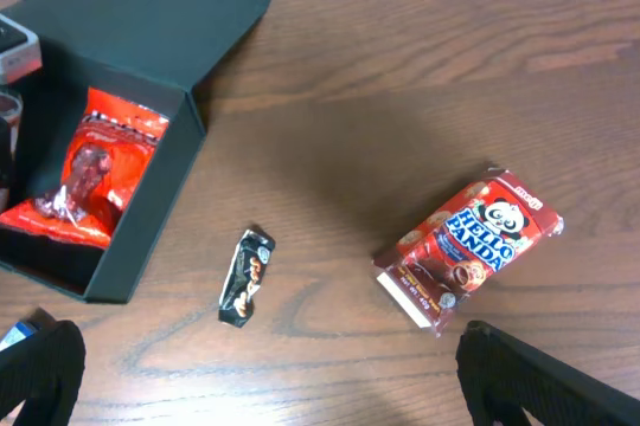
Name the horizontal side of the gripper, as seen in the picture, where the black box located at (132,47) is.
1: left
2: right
1: left
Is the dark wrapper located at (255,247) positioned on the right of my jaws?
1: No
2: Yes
1: No
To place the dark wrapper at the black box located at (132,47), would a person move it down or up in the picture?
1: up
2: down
1: up
